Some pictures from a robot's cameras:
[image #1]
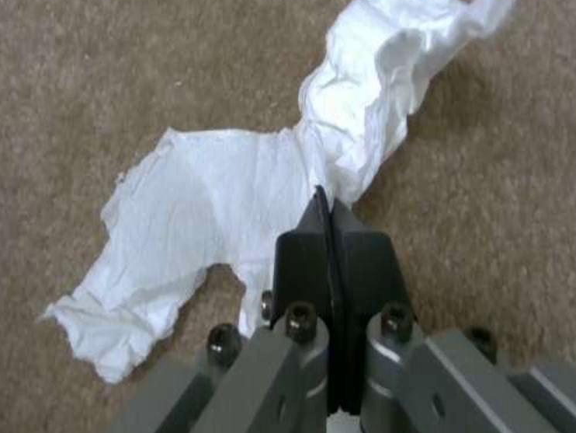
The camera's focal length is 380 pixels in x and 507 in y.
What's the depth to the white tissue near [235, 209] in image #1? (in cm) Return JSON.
{"estimate_cm": 14.7}
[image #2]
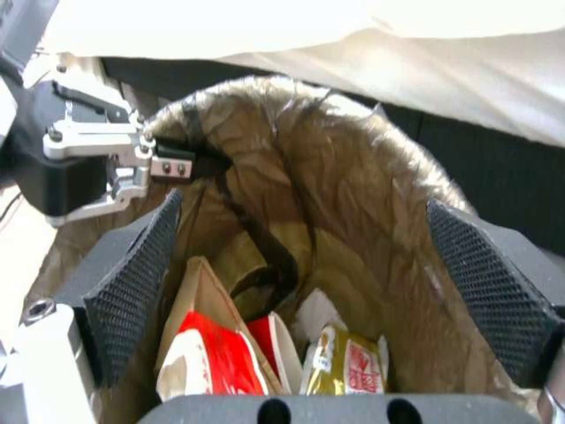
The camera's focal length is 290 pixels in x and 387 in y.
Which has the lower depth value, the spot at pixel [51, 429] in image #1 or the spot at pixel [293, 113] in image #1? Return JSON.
{"estimate": "spot at pixel [51, 429] in image #1"}
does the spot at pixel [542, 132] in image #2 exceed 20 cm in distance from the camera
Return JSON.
{"estimate": true}
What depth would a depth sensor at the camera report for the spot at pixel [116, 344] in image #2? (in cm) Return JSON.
{"estimate_cm": 7.8}
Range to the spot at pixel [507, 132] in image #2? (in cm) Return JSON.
{"estimate_cm": 38.9}
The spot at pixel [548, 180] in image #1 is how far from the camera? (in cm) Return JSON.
{"estimate_cm": 15.0}
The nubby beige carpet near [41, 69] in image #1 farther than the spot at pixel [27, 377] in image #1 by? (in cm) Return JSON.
{"estimate_cm": 4.6}
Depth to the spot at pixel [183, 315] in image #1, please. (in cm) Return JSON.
{"estimate_cm": 14.4}
